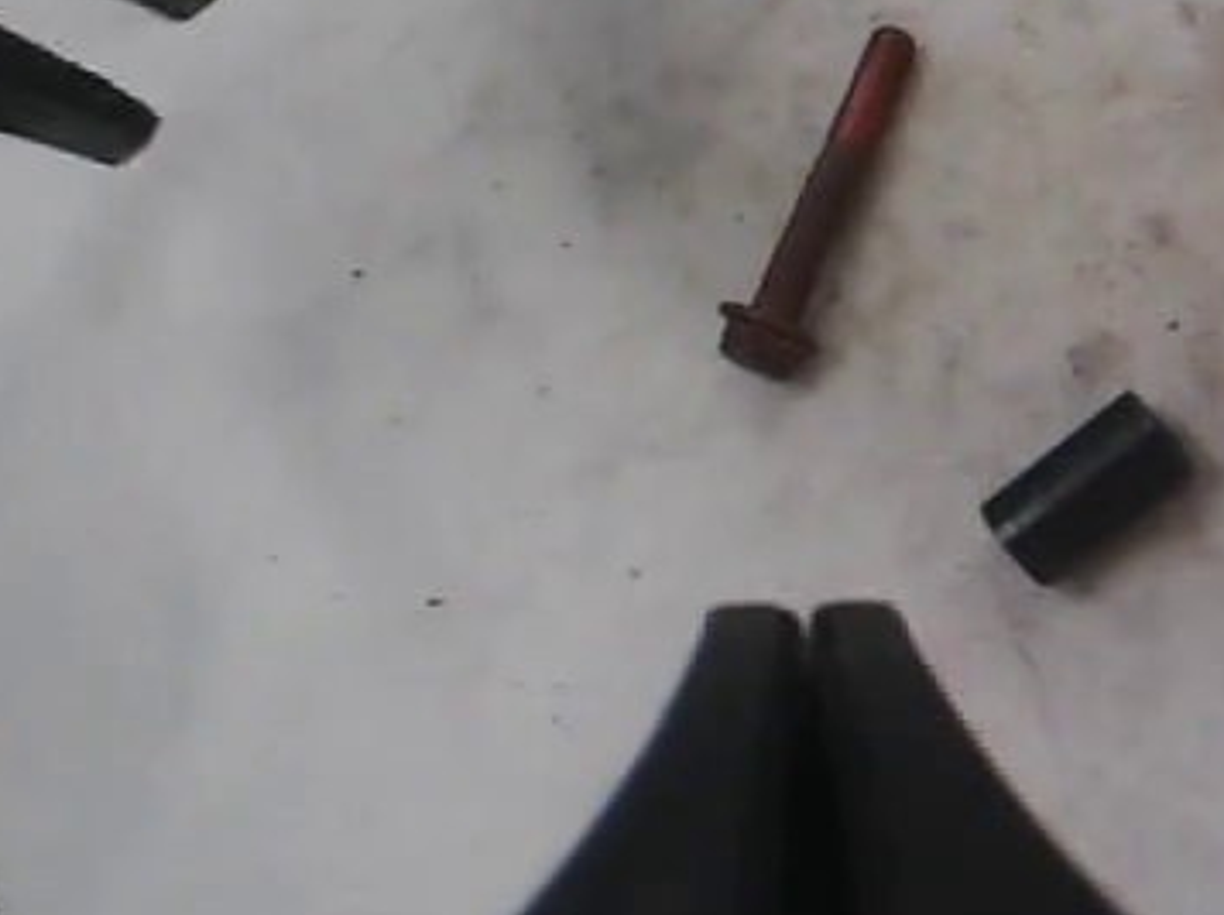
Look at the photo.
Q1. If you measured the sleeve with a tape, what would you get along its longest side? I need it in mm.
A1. 34 millimetres

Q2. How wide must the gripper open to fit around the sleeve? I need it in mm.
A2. 17 millimetres

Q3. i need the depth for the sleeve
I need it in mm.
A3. 280 millimetres

